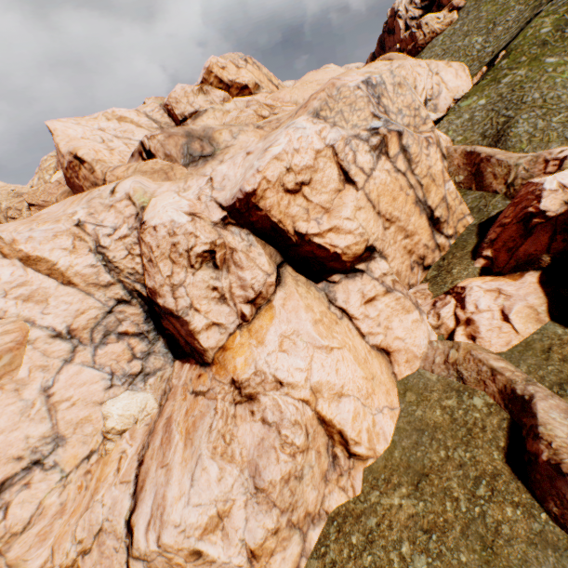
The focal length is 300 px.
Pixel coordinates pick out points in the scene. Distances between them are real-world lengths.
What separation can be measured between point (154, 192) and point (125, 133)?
16.9 m

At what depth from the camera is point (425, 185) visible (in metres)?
21.7

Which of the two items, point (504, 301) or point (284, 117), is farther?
point (284, 117)

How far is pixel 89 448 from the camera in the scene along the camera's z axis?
20.7 m

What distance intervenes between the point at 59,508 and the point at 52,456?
10.2 feet

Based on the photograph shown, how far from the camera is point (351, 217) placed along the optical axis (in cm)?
1871

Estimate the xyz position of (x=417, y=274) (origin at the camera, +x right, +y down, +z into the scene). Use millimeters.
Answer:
(10756, -770, 23640)

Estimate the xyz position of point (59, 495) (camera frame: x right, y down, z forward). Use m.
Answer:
(-14.42, 13.59, 19.63)

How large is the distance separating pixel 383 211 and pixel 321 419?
13717 millimetres

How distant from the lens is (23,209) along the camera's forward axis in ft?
244

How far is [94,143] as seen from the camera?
30352mm

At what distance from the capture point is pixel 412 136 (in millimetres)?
20434

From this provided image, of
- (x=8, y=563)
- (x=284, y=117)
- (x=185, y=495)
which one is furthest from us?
(x=284, y=117)

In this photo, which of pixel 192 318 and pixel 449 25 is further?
pixel 449 25

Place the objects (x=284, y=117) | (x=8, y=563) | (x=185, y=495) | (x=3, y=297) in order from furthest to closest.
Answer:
1. (x=284, y=117)
2. (x=3, y=297)
3. (x=8, y=563)
4. (x=185, y=495)

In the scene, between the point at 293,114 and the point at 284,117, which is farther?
the point at 284,117

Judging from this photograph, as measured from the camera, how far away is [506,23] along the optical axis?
163 ft

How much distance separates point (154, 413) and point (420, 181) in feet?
82.6

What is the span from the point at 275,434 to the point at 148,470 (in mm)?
8371

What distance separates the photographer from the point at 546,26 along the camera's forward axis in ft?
116

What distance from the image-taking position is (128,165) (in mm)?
26677

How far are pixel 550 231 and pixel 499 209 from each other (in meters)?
7.29

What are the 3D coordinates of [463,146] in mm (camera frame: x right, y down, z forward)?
(18652, -14309, 30281)
